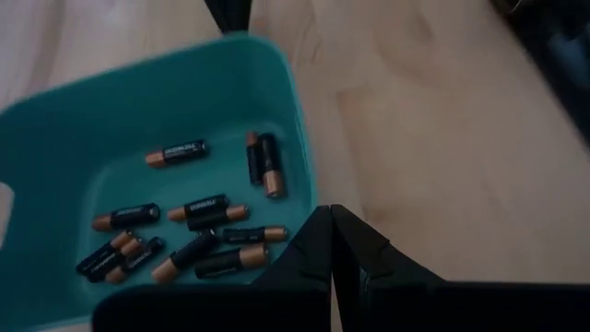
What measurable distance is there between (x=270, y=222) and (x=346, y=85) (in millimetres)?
126

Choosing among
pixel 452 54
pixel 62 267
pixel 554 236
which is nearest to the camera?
pixel 554 236

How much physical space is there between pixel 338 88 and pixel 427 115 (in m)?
0.072

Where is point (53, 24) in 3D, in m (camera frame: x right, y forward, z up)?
(-0.298, 0.362, 0.177)

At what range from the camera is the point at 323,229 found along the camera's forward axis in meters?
0.084

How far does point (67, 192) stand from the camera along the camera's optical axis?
227mm

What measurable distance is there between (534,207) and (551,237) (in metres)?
0.019

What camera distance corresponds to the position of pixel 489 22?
9.55 inches

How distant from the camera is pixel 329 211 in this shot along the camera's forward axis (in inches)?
3.90

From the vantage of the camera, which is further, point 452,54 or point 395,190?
point 452,54

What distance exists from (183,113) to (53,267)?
0.460 feet

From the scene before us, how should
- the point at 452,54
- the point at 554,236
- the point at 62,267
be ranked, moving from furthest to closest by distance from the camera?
1. the point at 452,54
2. the point at 62,267
3. the point at 554,236

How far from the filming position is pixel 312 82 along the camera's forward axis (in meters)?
0.252

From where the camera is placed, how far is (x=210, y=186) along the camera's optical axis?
230 millimetres

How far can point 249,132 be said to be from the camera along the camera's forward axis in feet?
0.759

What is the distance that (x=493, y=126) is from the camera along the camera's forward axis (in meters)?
0.207

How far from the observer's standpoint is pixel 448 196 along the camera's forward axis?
7.64 inches

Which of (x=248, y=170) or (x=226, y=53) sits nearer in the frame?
(x=226, y=53)

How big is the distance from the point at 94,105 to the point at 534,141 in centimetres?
29.8

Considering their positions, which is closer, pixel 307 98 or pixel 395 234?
pixel 395 234

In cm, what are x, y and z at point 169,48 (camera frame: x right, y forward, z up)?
(-13.1, 30.5, 12.4)

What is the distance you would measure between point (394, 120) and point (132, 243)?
212 mm

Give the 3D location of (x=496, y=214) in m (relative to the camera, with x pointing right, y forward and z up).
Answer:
(0.124, 0.184, -0.029)
